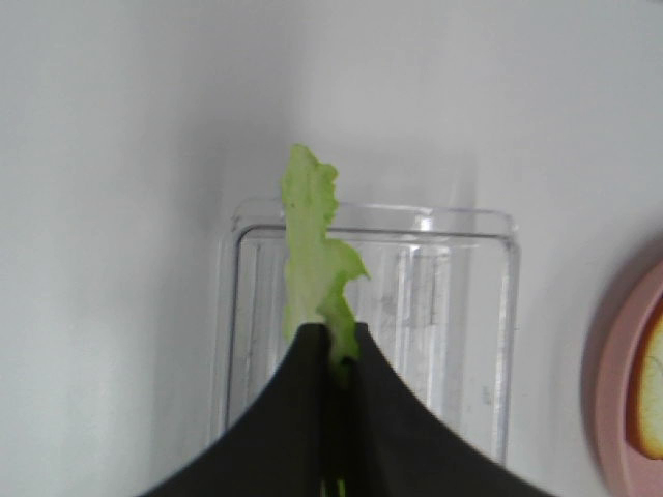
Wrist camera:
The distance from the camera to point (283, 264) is 25.8 cm.
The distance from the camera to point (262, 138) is 25.3 cm.
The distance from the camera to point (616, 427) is 29.1 cm.
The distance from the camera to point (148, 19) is 23.5 cm.
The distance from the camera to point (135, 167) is 23.6 cm.
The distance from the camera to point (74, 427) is 23.2 cm.
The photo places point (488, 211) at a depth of 29.3 cm.
